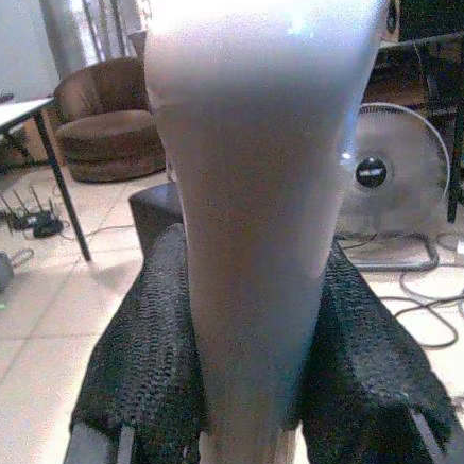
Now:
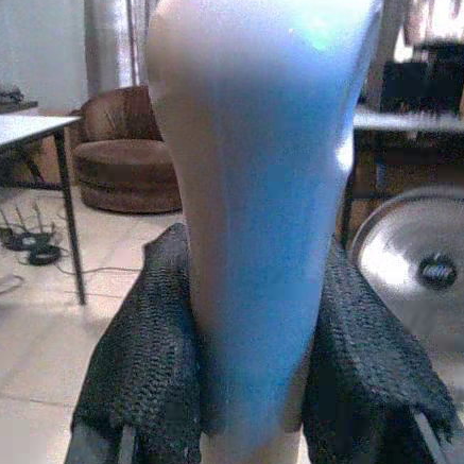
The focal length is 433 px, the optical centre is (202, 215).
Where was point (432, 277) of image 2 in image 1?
[368, 178]
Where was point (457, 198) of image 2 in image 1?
[380, 109]
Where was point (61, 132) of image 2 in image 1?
[39, 114]
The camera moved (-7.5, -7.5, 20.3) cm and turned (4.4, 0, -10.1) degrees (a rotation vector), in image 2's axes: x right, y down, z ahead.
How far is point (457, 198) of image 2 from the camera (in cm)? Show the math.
Match in image 1: (380, 109)
Lens distortion: small
Corrected for the turn = (380, 109) rotated by (-4.4, 0, 10.1) degrees = (390, 176)
Shift in x = 390 - 457 = -67 px
Pixels from centre = 390 - 202 = 188 px
Depth = (focal length × move right - pixels from centre × move ahead) / shift = (433 × (-7.5) - 188 × 20.3) / (-67) = (-3247.5 - 3816.4) / (-67) = -7063.9 / (-67) = 105.4 cm
